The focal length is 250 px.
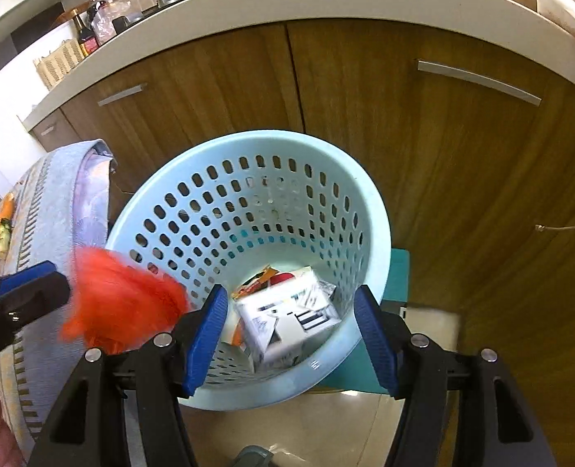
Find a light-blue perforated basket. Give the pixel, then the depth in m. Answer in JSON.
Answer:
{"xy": [359, 192], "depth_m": 0.198}

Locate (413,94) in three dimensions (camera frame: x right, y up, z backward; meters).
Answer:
(0.129, 0.142, -0.208)

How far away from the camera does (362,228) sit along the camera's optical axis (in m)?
0.199

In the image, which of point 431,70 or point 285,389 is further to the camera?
point 431,70

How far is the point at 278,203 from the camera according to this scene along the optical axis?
0.335 metres

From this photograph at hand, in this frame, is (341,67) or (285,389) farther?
(341,67)

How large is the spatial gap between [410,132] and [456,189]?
0.113 meters

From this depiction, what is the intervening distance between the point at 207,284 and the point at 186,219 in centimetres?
10.9

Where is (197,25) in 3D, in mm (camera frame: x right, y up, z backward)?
(-96, 218, -186)

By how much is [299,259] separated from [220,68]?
304 millimetres

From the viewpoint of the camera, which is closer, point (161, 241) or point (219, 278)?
point (161, 241)

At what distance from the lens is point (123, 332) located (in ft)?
0.432

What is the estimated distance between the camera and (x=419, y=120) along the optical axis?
0.758ft

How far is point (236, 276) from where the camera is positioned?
0.420 metres

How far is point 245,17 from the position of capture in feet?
0.570

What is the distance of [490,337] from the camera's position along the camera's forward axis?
1.417ft

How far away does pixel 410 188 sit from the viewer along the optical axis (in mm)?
322

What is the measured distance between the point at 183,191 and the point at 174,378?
0.889ft
